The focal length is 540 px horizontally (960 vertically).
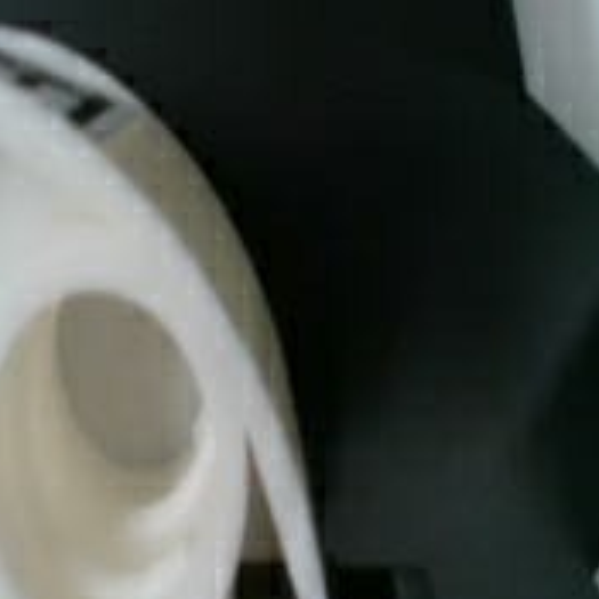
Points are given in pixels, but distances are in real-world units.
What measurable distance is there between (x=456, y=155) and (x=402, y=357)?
0.068 ft

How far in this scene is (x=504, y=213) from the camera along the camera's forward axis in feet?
0.303

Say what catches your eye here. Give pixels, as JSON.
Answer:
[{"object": "seat", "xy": [25, 350]}]

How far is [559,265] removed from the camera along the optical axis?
0.095m

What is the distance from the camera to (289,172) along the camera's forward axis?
3.39 inches

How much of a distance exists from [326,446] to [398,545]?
0.018m

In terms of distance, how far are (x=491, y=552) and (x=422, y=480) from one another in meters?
0.016

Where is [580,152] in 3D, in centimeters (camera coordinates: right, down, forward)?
(4.7, -1.4, 9.3)

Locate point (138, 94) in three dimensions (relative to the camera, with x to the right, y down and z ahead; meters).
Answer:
(-0.024, -0.017, 0.081)

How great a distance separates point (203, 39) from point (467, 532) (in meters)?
0.067

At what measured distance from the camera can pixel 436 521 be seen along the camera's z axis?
9.9 cm

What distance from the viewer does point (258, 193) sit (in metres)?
0.086

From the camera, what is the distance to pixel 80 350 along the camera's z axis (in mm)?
67

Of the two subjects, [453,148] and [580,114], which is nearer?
[580,114]

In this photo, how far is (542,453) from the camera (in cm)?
10.0

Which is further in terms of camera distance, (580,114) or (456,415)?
(456,415)

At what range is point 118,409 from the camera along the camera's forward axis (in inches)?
2.73
